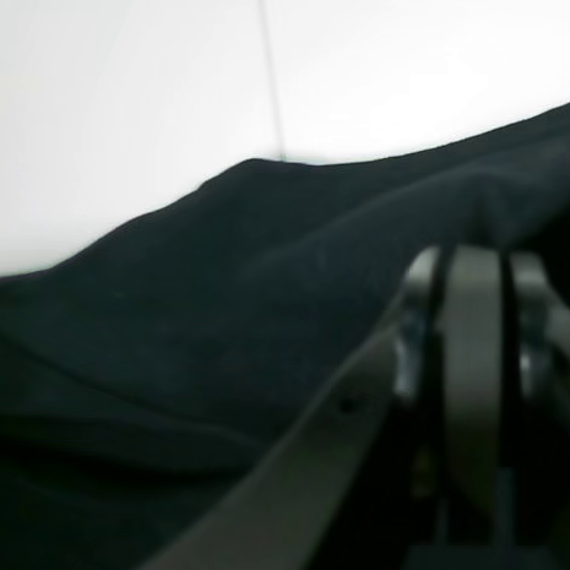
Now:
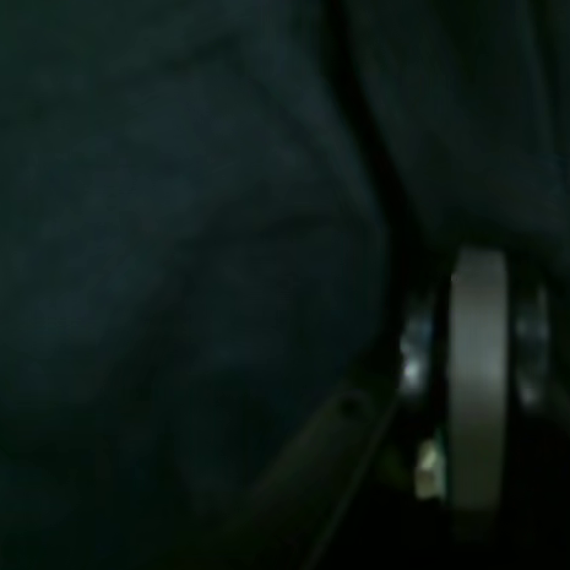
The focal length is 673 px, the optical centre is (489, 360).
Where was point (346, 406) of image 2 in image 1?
on the gripper
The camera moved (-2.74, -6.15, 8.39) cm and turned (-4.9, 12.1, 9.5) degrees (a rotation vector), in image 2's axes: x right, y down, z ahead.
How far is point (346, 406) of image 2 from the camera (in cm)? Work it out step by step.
In image 1: it moves with the camera, so can't triangulate
Estimated depth ≈ 8.7 cm
